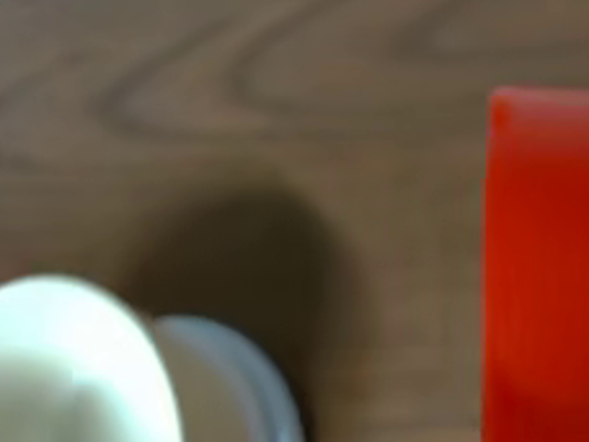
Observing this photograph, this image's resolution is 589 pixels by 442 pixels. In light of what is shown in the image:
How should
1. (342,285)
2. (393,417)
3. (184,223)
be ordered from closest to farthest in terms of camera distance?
(393,417)
(342,285)
(184,223)

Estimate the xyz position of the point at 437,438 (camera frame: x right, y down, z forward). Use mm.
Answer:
(65, 99, 373)

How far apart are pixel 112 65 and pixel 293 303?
203 millimetres

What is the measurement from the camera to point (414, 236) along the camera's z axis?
40.6 centimetres

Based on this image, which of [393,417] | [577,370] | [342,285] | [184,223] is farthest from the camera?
[184,223]

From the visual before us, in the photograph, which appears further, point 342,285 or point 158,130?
point 158,130

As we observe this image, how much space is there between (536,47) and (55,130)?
305 mm

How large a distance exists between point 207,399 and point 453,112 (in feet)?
0.59

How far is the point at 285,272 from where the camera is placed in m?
0.44

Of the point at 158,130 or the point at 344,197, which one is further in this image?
the point at 158,130

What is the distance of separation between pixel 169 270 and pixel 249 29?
5.53 inches

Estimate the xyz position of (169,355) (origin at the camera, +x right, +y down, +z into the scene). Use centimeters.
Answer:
(-4.8, 5.4, 34.8)

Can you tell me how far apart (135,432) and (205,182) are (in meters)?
0.14

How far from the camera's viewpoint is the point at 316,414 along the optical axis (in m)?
0.41

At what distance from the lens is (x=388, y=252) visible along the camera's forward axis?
412mm

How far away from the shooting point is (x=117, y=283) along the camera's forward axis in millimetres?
502

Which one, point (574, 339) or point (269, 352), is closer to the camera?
point (574, 339)

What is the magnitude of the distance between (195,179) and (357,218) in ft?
0.35

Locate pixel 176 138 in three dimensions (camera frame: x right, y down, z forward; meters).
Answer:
(-0.062, -0.045, 0.504)

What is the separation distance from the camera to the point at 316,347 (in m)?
0.42

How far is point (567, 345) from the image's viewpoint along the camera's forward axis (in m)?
0.09

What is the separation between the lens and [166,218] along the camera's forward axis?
49.4cm

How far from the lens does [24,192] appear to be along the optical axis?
560 millimetres
